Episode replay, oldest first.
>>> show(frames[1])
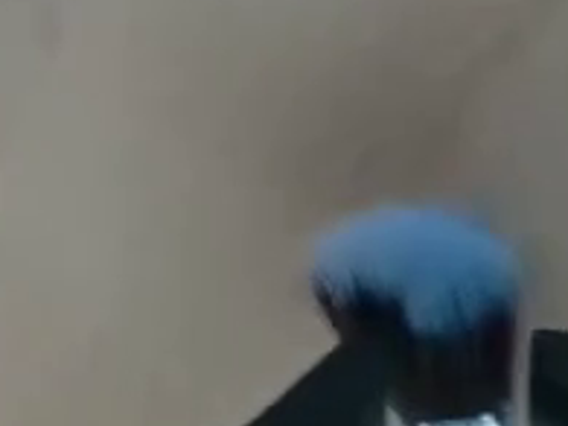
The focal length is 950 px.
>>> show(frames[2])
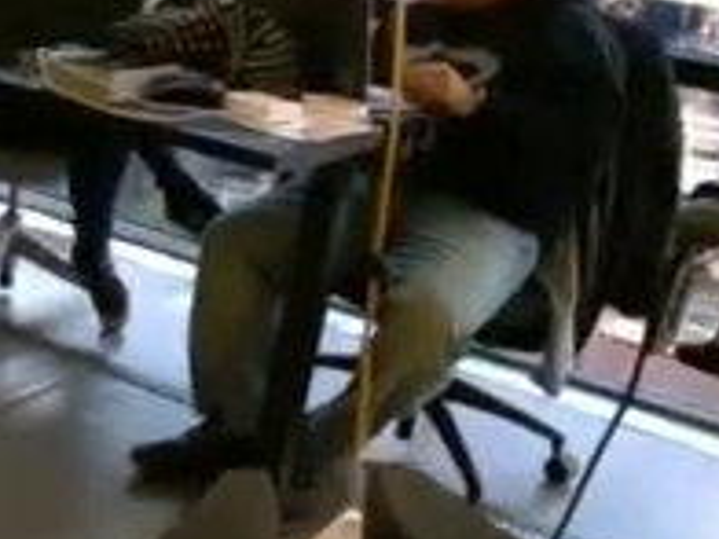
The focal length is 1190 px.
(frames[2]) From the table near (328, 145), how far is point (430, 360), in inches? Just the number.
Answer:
21.0
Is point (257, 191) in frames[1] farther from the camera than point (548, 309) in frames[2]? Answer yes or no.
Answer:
no
